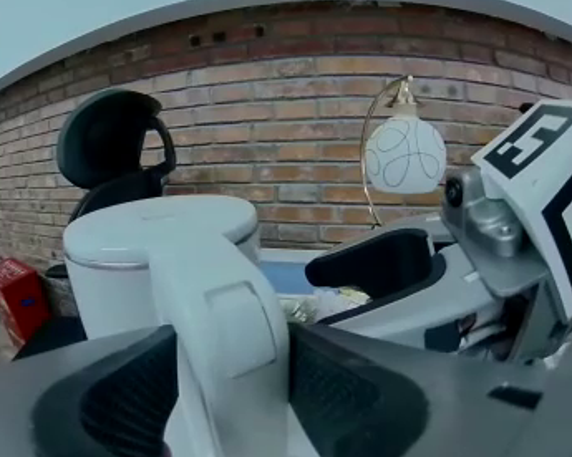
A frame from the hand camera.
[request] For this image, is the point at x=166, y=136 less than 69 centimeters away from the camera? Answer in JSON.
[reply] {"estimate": true}
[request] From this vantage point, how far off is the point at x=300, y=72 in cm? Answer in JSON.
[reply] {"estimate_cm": 60.8}
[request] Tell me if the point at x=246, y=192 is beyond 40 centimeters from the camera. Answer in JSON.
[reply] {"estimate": true}
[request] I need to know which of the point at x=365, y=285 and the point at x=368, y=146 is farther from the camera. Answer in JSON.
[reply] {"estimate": "point at x=368, y=146"}
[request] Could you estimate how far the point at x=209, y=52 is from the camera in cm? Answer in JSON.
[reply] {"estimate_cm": 59.1}
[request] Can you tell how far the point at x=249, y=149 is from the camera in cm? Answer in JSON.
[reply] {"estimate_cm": 68.3}
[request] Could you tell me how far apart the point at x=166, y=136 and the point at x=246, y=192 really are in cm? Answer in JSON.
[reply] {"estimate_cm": 31.6}
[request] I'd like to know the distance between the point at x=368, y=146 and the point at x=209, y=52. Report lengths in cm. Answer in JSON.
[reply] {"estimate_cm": 53.8}
